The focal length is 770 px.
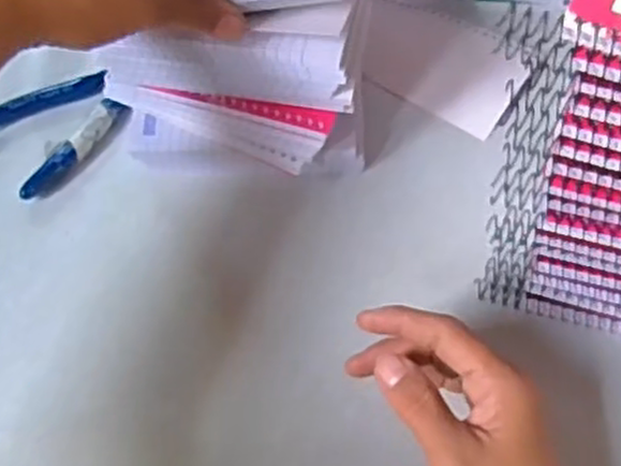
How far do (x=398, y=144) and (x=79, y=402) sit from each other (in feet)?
0.775

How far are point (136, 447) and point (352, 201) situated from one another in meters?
0.183

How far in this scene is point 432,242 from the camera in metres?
0.445

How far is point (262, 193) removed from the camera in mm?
461

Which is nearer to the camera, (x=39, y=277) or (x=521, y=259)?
(x=521, y=259)

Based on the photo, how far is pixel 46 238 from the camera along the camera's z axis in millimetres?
452

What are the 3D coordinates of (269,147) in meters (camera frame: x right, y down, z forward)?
(-0.023, -0.048, 0.433)

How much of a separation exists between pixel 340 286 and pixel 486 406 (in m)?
0.123

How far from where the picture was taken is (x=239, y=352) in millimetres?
410

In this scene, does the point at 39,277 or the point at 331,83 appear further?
the point at 39,277

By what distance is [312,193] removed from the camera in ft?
1.515

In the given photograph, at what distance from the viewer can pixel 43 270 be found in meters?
0.441

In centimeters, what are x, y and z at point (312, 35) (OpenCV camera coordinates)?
(0.1, -9.5, 37.6)

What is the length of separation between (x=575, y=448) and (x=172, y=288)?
0.227m

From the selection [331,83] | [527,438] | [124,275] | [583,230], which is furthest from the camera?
[124,275]

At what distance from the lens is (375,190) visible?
46.3 centimetres

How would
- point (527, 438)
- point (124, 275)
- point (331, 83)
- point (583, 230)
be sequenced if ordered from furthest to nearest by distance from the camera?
1. point (124, 275)
2. point (331, 83)
3. point (583, 230)
4. point (527, 438)

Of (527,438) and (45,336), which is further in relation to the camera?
(45,336)

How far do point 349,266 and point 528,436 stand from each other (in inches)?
5.94

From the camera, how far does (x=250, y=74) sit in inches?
15.85

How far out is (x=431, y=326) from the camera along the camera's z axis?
13.75 inches

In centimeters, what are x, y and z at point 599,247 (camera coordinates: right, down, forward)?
(13.6, 0.7, 36.4)

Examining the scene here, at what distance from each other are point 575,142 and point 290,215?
180 millimetres
